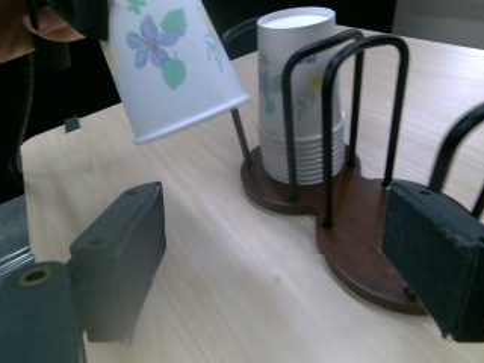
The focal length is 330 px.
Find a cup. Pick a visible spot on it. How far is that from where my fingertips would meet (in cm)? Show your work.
Where the fingertips would meet: at (271, 200), depth: about 11.2 cm
Cup: at (176, 79), depth: about 15.2 cm
Forward = object depth - fingertip depth = 15.2 - 11.2 = 4.0 cm
Right of the fingertips: about -4.1 cm
Down from the fingertips: about -5.3 cm
Total distance = sqrt(forward^2 + right^2 + down^2) = sqrt(4.0^2 + (-4.1)^2 + (-5.3)^2) = 7.8 cm
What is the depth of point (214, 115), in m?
0.155
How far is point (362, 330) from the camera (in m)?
0.187
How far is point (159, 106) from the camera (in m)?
0.154
